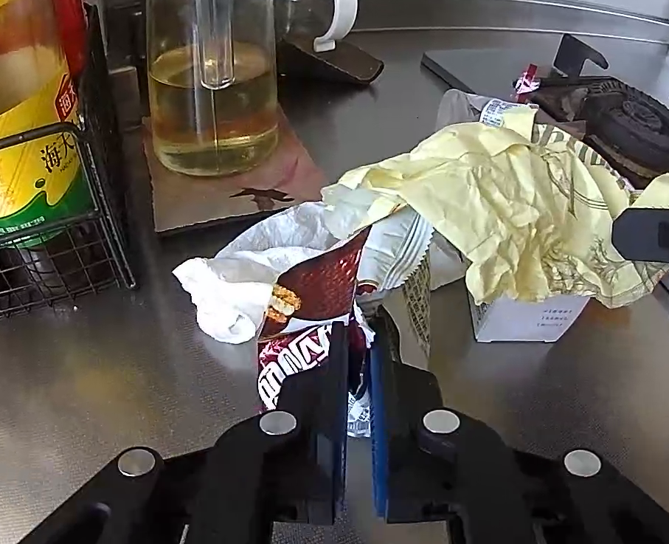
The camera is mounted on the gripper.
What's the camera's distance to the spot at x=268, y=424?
The spot at x=268, y=424 has a depth from the camera of 8.2cm.
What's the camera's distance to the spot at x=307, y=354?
The spot at x=307, y=354 has a depth from the camera of 11.0cm.
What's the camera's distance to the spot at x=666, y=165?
The spot at x=666, y=165 has a depth from the camera of 30.7cm.
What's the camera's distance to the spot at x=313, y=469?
The spot at x=313, y=469 has a depth from the camera of 7.5cm.
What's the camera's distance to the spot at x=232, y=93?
The spot at x=232, y=93 has a depth from the camera of 22.3cm.
